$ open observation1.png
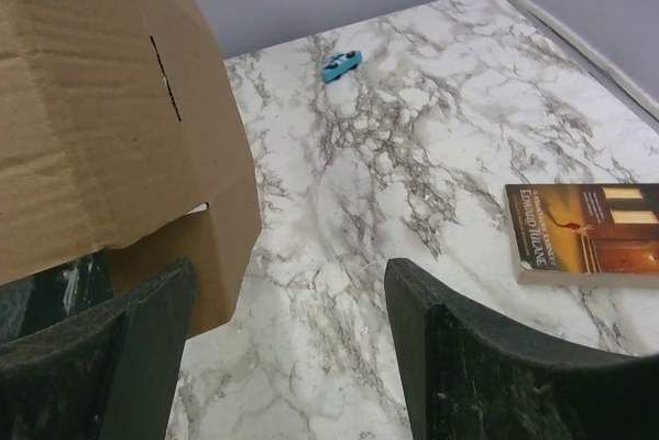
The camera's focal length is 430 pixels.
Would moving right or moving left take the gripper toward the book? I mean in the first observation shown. right
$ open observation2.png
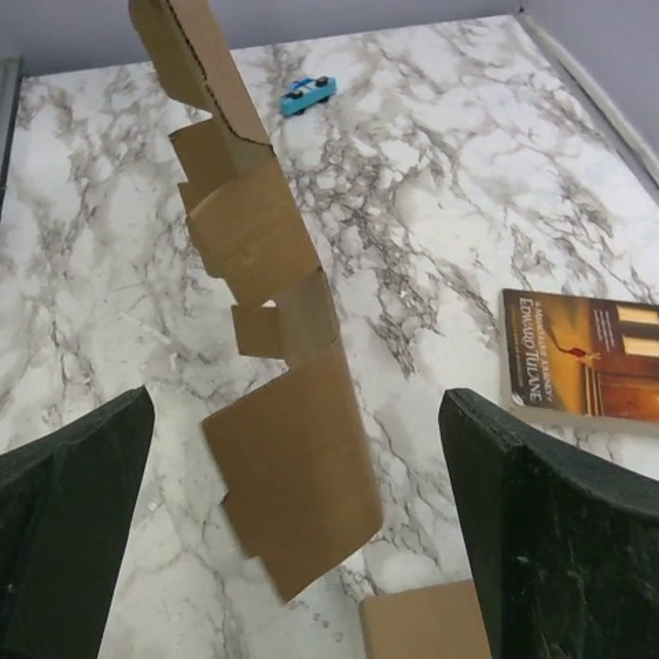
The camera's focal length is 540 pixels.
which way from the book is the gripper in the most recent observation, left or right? left
